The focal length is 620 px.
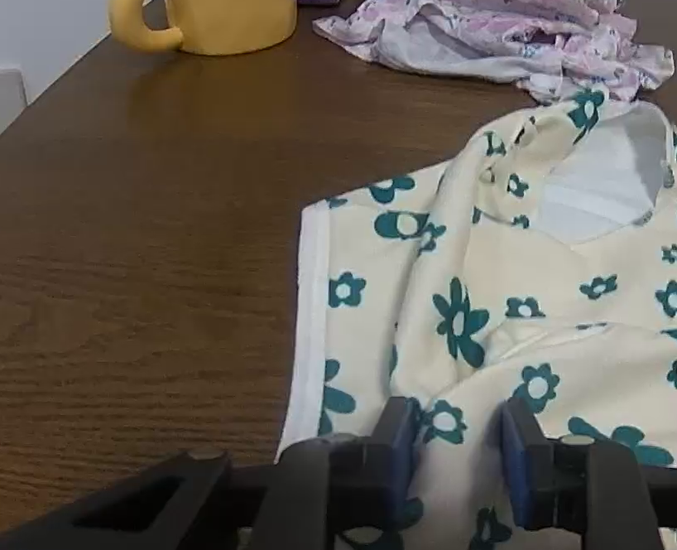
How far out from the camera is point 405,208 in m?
0.249

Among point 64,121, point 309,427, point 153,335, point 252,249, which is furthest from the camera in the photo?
point 64,121

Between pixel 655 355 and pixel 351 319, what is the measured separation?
10.1 cm

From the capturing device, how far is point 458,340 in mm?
192

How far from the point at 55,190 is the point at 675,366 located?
0.283m

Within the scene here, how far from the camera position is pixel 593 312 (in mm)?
201

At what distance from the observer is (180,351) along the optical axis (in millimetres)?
208

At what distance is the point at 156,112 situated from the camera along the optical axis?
343mm

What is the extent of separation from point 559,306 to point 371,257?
0.071 m

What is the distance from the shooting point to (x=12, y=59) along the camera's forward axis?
0.803 meters

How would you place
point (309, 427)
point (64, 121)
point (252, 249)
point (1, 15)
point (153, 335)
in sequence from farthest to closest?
point (1, 15) → point (64, 121) → point (252, 249) → point (153, 335) → point (309, 427)

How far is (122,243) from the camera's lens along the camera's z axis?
0.252 meters

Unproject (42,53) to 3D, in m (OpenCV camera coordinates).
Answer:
(-0.447, -0.314, 0.791)

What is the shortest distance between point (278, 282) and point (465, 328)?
0.074 m

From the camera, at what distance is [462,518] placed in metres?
0.133

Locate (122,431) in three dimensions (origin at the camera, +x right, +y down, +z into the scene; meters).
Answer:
(-0.069, 0.048, 0.183)

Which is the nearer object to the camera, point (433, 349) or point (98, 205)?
point (433, 349)

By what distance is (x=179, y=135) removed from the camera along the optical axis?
321 mm

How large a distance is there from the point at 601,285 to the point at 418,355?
0.079m

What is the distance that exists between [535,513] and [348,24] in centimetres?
37.7

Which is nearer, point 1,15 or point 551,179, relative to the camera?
point 551,179

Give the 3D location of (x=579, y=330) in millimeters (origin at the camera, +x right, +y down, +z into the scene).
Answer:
(74, 17, 181)

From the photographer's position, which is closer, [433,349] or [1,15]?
[433,349]
